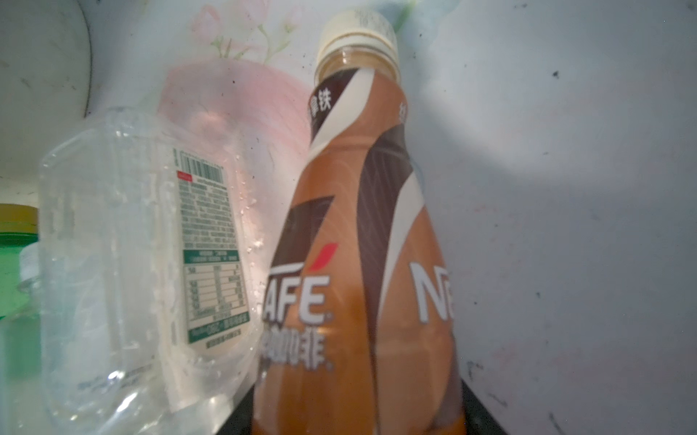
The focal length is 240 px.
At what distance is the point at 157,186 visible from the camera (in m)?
0.091

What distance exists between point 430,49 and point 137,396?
0.171 meters

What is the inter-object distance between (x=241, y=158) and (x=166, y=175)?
0.049 m

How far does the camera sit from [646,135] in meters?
0.085

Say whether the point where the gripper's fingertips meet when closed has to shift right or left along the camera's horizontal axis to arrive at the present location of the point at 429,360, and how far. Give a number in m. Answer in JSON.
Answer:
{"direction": "right", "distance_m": 0.018}

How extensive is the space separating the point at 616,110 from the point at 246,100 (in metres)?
0.167

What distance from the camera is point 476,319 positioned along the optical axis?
0.314 feet

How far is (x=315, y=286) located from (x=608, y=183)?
0.353 feet

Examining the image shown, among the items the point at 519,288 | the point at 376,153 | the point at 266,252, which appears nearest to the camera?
the point at 376,153

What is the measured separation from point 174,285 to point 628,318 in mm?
156

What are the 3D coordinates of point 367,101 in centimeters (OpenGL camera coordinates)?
(0.4, 3.8, -7.8)

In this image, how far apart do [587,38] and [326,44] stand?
0.323 feet

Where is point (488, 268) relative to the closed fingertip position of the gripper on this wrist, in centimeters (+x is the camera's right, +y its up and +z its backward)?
(5.3, 3.6, -0.2)

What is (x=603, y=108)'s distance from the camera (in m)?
0.089

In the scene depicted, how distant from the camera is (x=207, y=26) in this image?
155 mm

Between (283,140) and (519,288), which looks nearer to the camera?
(519,288)

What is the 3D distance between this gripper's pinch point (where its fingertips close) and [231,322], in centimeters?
5.3

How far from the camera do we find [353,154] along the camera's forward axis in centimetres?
7.0

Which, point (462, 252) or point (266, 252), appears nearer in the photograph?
point (462, 252)

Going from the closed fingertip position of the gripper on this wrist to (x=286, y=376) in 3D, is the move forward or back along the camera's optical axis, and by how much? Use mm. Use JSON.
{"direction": "back", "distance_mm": 42}

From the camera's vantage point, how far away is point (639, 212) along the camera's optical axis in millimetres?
84

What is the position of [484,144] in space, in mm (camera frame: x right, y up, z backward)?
(53, 32, -100)

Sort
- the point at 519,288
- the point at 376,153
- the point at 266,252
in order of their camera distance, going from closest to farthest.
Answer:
the point at 376,153
the point at 519,288
the point at 266,252

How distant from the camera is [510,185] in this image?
0.316 feet

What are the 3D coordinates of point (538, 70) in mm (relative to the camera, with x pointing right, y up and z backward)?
(73, 58, -97)

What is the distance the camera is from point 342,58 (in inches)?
3.38

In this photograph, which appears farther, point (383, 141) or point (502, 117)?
point (502, 117)
